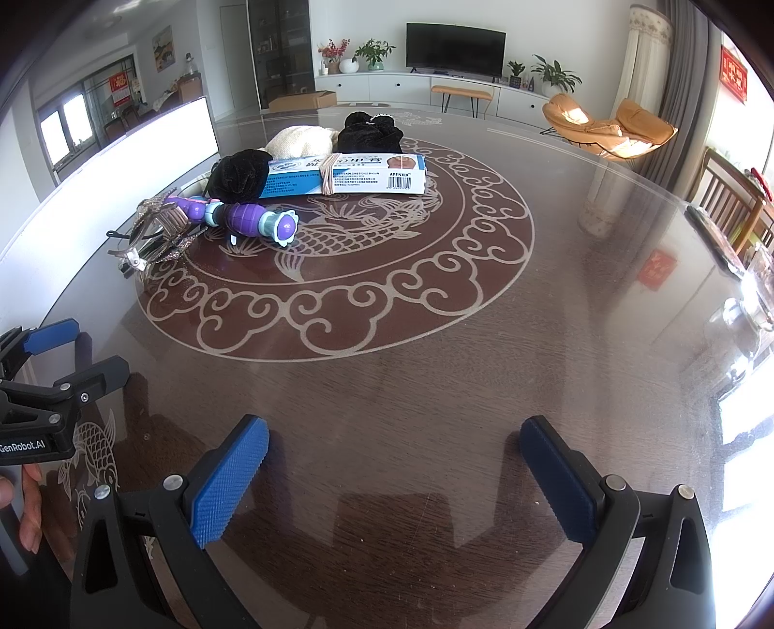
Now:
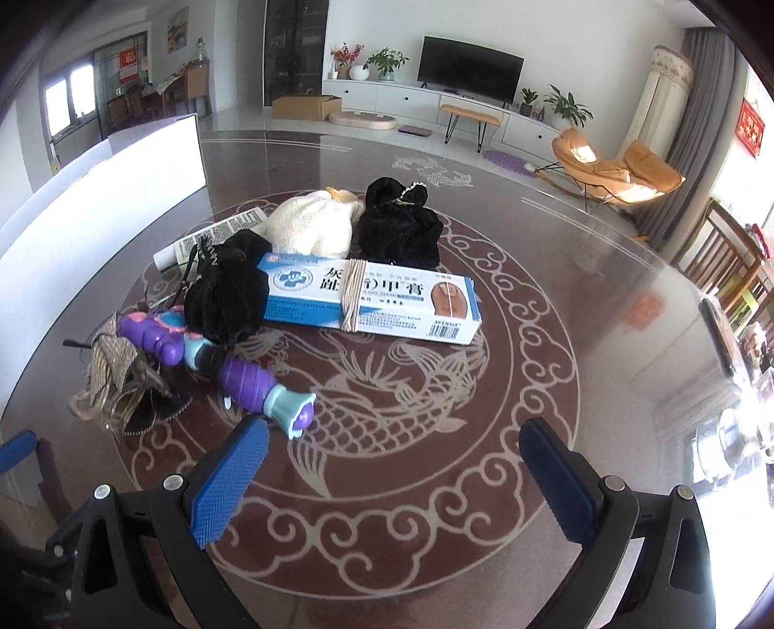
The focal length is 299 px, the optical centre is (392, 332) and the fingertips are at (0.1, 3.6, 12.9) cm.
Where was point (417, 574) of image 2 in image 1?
[373, 336]
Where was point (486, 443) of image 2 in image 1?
[439, 245]
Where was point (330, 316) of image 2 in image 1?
[313, 182]
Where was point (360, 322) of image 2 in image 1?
[335, 184]
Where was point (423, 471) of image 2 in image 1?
[381, 261]
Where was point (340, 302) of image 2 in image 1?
[319, 169]
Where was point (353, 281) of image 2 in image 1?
[329, 160]
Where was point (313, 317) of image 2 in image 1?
[301, 186]
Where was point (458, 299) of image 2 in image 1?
[408, 161]
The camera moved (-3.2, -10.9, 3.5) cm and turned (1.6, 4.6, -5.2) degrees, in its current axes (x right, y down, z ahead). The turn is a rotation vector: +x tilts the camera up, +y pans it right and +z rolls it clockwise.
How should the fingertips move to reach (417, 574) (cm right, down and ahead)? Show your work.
Same point in image 1: (373, 336)
Lens distortion: too large to triangulate
Depth ≈ 10.6 cm
Right of the camera ≈ 1.2 cm
Down from the camera ≈ 11.4 cm
From the fingertips = (right, down, depth) - fingertips = (1.2, 11.4, 10.6) - (0.1, 3.6, 12.9) = (1.1, 7.8, -2.3) cm
Between the fingers? no
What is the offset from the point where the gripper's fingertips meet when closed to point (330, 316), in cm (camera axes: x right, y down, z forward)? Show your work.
Same point in image 1: (313, 182)
Lens distortion: too large to triangulate
Depth ≈ 17.2 cm
Right of the camera = (x - centre x) · depth / focal length = (330 - 392) · 17.2 / 299 = -3.6 cm
Down from the camera = (y - centre y) · depth / focal length = (316 - 332) · 17.2 / 299 = -0.9 cm
From the fingertips = (right, down, depth) - fingertips = (-3.6, -0.9, 17.2) - (0.1, 3.6, 12.9) = (-3.7, -4.5, 4.3) cm
Between the fingers? no
